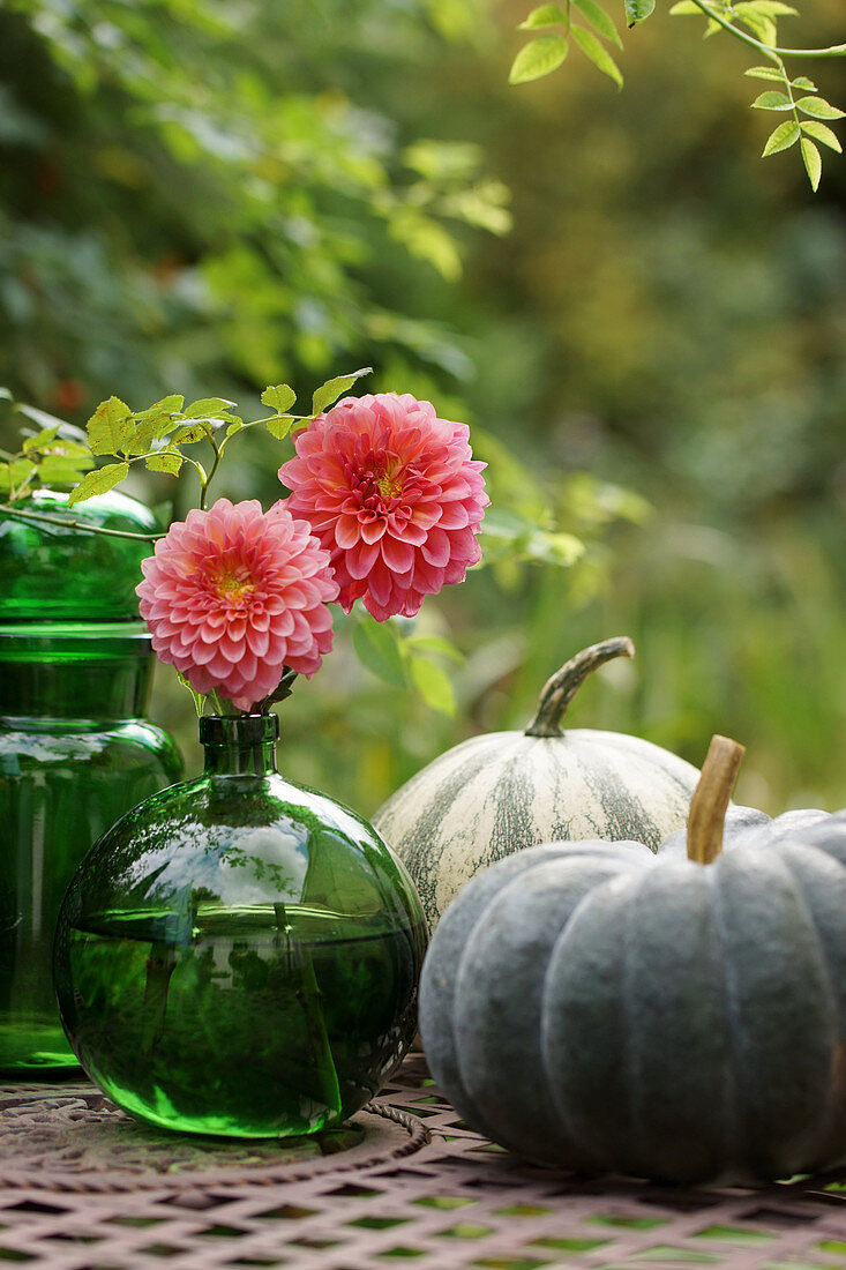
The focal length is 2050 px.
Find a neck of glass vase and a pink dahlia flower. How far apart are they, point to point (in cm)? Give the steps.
Neck of glass vase: pixel (239, 745), depth: about 86.1 cm
Pink dahlia flower: pixel (389, 499), depth: about 84.0 cm
Offset in the image plane: about 12.0 cm
Depth offset = 86.1 - 84.0 = 2.1 cm
Total distance = sqrt(offset in the image plane^2 + depth offset^2) = sqrt(12.0^2 + 2.1^2) = 12.2 cm
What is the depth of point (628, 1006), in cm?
74.0
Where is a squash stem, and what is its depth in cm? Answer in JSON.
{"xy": [712, 799], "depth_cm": 79.1}
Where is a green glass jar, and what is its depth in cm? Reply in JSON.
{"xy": [241, 951], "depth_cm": 81.0}
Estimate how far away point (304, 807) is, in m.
0.86
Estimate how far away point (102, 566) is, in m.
0.98
